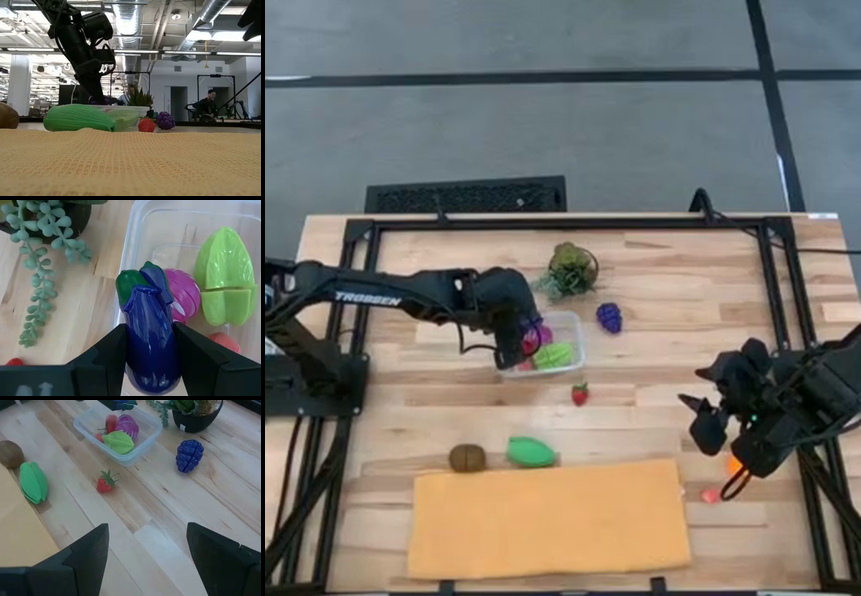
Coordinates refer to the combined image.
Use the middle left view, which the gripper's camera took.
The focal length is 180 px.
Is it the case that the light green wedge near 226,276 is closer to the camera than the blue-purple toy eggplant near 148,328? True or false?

false

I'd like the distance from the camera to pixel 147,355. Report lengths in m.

approx. 0.088 m

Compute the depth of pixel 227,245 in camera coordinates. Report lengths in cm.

approx. 13.1 cm

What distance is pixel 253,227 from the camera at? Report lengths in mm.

approx. 151 mm

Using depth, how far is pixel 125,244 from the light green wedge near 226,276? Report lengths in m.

approx. 0.079 m

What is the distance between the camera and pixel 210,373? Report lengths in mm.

approx. 63 mm

